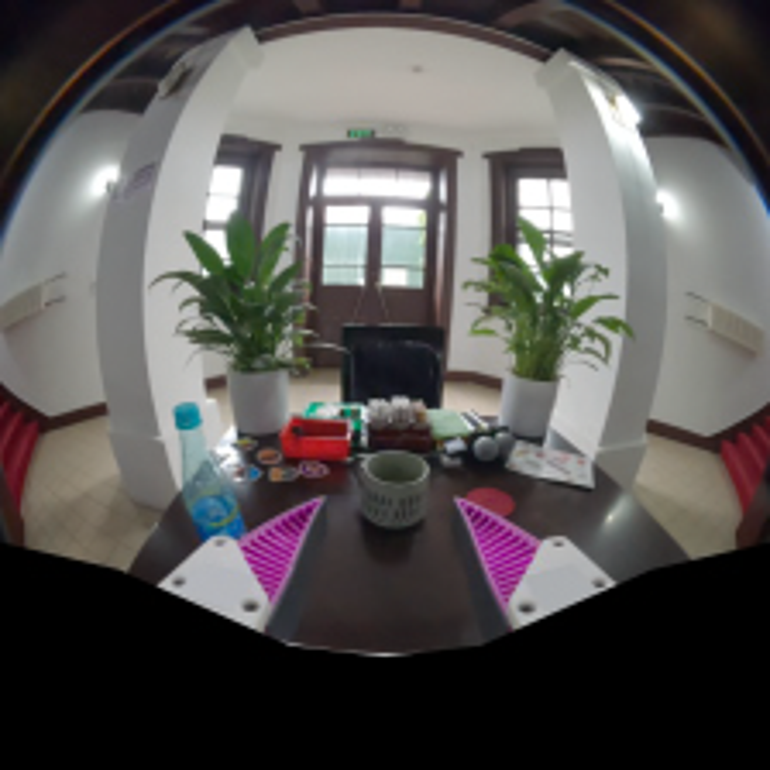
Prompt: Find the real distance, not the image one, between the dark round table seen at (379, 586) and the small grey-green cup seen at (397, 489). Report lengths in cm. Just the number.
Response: 13.4

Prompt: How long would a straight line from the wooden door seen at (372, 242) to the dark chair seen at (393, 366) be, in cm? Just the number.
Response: 282.7

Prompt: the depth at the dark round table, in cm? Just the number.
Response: 31.7

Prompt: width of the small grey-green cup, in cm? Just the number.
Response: 9.2

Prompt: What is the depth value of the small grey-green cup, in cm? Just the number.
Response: 38.2

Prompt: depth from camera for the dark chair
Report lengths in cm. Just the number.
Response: 113.4

